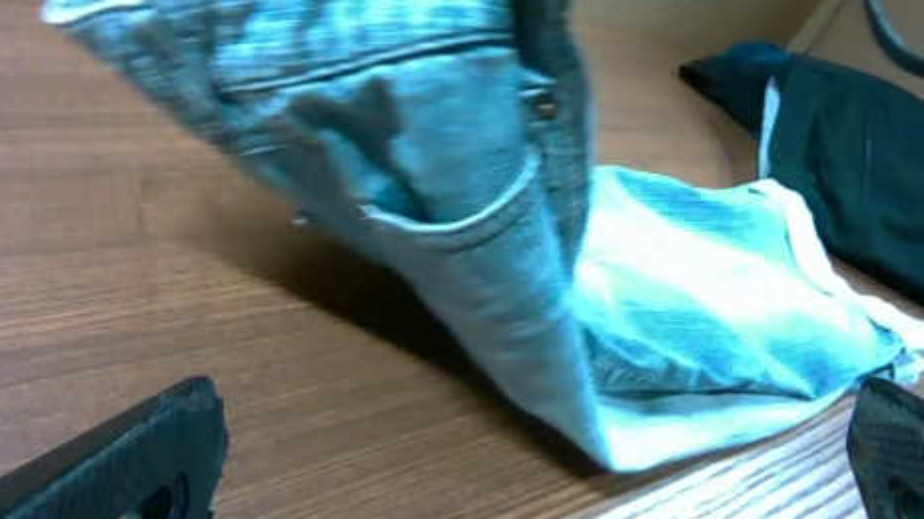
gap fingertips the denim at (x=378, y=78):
13 centimeters
